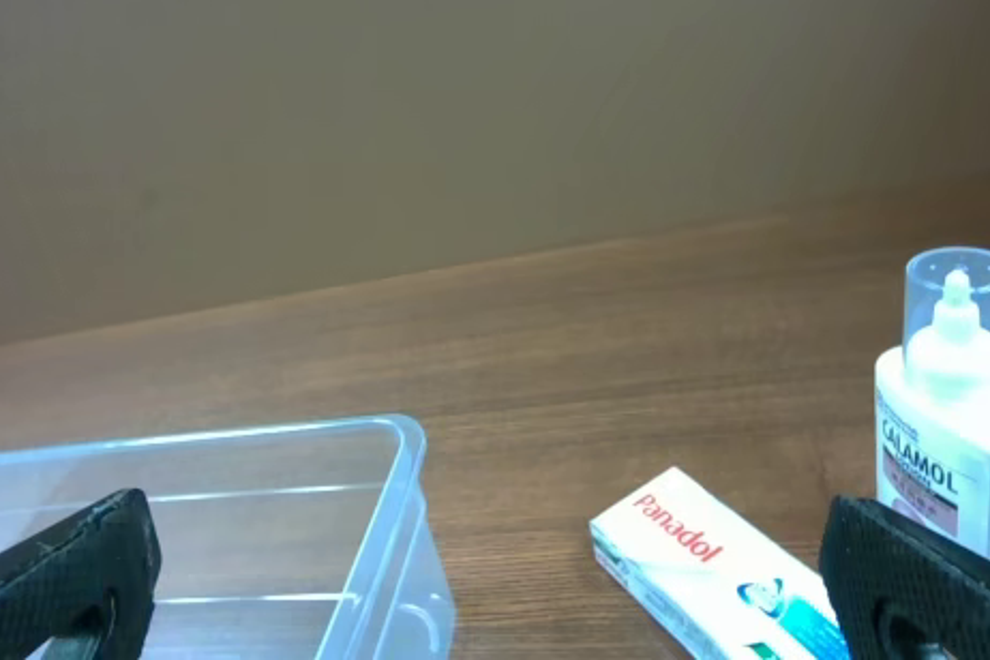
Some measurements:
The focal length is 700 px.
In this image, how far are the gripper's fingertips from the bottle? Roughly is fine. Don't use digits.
eighteen centimetres

